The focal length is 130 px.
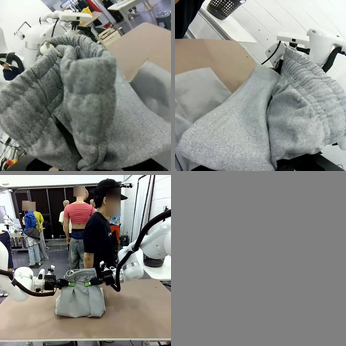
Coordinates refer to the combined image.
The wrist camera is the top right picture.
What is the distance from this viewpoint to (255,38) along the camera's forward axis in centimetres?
178.4

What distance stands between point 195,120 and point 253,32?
68.52 inches

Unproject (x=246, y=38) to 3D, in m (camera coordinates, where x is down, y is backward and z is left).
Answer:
(-0.415, -1.078, 0.116)

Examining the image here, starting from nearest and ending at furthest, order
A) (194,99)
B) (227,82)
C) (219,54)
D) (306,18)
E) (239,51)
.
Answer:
(194,99), (227,82), (219,54), (239,51), (306,18)

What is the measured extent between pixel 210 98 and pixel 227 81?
0.120 meters

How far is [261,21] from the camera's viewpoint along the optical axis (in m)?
1.699

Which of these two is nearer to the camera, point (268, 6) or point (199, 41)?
point (199, 41)

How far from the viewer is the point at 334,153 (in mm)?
1758

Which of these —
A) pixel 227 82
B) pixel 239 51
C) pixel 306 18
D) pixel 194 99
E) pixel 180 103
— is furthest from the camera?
pixel 306 18

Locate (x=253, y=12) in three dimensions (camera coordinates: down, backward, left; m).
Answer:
(-1.068, -1.672, 0.088)

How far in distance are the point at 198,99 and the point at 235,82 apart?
190mm

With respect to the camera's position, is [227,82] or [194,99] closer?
[194,99]

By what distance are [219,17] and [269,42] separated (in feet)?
3.368

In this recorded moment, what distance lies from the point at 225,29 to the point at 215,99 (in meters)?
0.668

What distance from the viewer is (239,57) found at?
633mm

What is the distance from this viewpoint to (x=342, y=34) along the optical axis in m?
1.568

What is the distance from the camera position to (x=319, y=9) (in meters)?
1.522

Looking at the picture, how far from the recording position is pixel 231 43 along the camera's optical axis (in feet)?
2.222

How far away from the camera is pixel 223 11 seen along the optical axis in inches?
32.15

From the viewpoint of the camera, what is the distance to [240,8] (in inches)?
66.07

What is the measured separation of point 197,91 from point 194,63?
108mm

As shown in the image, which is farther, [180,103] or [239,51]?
[239,51]

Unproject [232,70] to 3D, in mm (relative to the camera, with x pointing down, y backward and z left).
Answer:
(-58, -495, 108)
